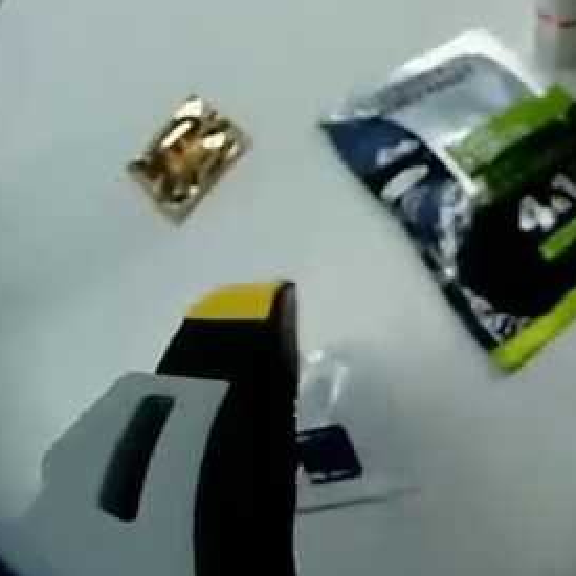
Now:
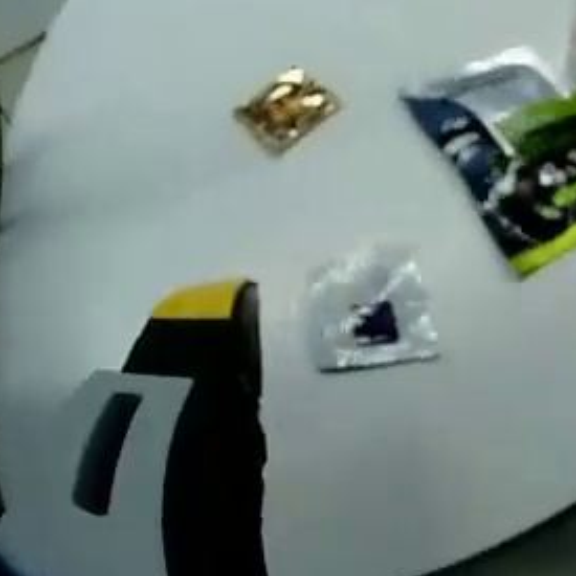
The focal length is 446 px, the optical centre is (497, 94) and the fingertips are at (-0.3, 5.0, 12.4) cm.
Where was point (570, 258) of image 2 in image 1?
[571, 334]
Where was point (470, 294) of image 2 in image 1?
[441, 404]
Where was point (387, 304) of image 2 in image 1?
[339, 429]
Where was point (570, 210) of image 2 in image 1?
[566, 263]
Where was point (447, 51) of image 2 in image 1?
[380, 53]
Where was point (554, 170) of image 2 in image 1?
[536, 208]
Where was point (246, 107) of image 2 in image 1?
[140, 160]
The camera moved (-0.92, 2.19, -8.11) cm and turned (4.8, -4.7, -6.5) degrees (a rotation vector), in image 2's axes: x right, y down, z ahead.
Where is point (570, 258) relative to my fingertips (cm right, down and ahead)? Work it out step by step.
In image 1: (571, 334)
Lens distortion: too large to triangulate
Estimated depth ≈ 22.5 cm
Right of the camera ≈ 3.9 cm
Down from the camera ≈ 8.8 cm
From the fingertips = (right, down, depth) − fingertips = (3.9, 8.8, 22.5) − (-0.3, 5.0, 12.4) = (4.2, 3.8, 10.1) cm
Between the fingers? no
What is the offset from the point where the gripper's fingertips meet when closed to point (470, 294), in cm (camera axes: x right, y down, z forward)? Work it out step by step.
In image 1: (441, 404)
Lens distortion: too large to triangulate
Estimated depth ≈ 20.7 cm
Right of the camera ≈ -1.4 cm
Down from the camera ≈ 10.0 cm
From the fingertips = (right, down, depth) − fingertips = (-1.4, 10.0, 20.7) − (-0.3, 5.0, 12.4) = (-1.1, 5.0, 8.3) cm
Between the fingers? no
